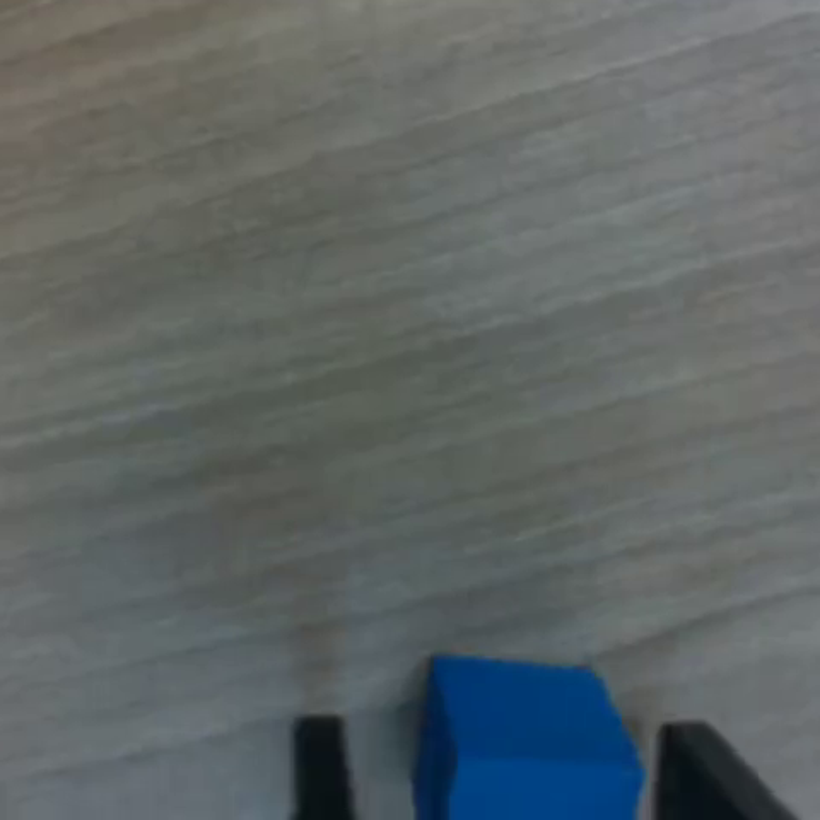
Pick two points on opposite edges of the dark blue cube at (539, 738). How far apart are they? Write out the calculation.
True span ≈ 3.1 cm
Opposite edges: (422, 738), (629, 738)
Span in pixels = 629 - 422 = 207 px
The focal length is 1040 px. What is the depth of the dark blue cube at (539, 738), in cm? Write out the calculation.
Distance = focal length * true span / span in pixels = 1040 * 3.1 / 207 = 15.6 cm
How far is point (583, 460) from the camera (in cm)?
15.5
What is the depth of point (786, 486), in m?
0.156
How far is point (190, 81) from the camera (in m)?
0.141
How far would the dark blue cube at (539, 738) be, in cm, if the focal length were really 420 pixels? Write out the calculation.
Distance = focal length * true span / span in pixels = 420 * 3.1 / 207 = 6.3 cm
